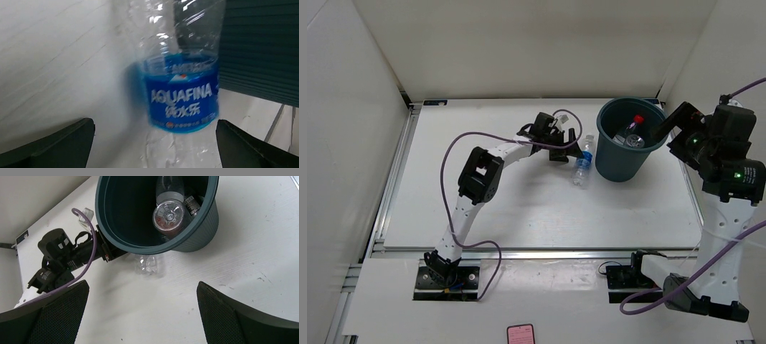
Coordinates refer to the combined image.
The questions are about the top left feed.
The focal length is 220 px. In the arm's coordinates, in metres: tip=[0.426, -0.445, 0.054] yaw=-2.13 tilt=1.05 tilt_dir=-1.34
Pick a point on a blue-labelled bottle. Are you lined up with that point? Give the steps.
Blue-labelled bottle: at (182, 99)
Where the gripper would land if it went straight down: (153, 123)
Error right in the image ≈ 0.006 m
Error up in the image ≈ 0.019 m
Image right, in the arm's axes = (cos(yaw), sin(yaw)) = (cos(-2.13), sin(-2.13)) = (-0.531, -0.848)
Image up, in the arm's axes = (-sin(yaw), cos(yaw)) = (0.848, -0.531)
Move = error right × image right + error up × image up = 0.006 × (-0.531, -0.848) + 0.019 × (0.848, -0.531) = (0.013, -0.015) m
Goal = tip + move = (0.426, -0.445) + (0.013, -0.015) = (0.439, -0.460) m
Length of the move = √(0.013² + (-0.015)²) = 0.01985 m
Lined up (within 0.02 m)? 0.01985 < 0.02, so yes
